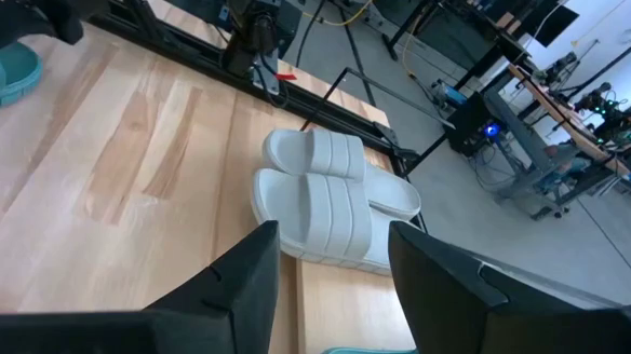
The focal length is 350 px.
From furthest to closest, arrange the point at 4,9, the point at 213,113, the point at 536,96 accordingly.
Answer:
the point at 536,96
the point at 213,113
the point at 4,9

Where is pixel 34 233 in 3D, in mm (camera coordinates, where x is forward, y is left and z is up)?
(304, 249, -50)

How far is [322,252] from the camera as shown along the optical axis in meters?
0.379

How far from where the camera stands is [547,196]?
3460mm

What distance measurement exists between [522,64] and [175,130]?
4191 mm

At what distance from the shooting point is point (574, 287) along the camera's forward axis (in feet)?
9.682

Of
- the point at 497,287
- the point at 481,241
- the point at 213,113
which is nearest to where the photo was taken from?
the point at 497,287

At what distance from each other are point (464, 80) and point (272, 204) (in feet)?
15.586

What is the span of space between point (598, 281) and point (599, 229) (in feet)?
4.067

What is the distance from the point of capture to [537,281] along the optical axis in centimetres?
269.9

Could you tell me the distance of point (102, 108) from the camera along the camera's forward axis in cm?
43.2

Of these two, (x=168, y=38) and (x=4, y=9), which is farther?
(x=168, y=38)

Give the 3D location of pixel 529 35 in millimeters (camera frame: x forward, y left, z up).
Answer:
(3692, -2250, 1493)

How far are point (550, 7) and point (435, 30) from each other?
1.493 metres

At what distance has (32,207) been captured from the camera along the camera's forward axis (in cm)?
31.7

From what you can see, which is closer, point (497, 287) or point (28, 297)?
point (497, 287)

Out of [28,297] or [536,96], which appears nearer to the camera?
[28,297]

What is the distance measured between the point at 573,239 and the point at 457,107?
5.960 feet

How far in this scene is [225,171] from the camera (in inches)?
18.84

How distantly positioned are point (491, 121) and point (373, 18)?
2.340 meters

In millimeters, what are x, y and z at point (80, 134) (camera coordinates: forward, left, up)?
(392, 267, 48)

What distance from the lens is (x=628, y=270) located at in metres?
3.830

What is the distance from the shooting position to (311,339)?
338mm
